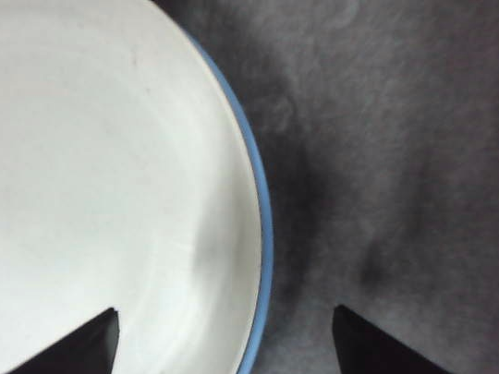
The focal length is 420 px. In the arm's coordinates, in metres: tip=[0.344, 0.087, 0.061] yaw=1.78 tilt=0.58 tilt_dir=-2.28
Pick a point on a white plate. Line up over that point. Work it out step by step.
White plate: at (94, 184)
Going straight down, the gripper lands at: (241, 314)
Gap right in the picture ≈ -0.068 m
Gap up in the picture ≈ 0.047 m
Picture right, in the arm's axes = (cos(yaw), sin(yaw)) = (cos(1.78), sin(1.78)) = (-0.208, 0.978)
Picture up, in the arm's axes = (-sin(yaw), cos(yaw)) = (-0.978, -0.208)
Move = gap right × picture right + gap up × picture up = -0.068 × (-0.208, 0.978) + 0.047 × (-0.978, -0.208) = (-0.032, -0.076) m
Target = tip + move = (0.344, 0.087) + (-0.032, -0.076) = (0.312, 0.011) m
Distance to move = √((-0.032)² + (-0.076)²) = 0.082 m
Already lined up (within 0.02 m)? 0.082 ≥ 0.02, so no
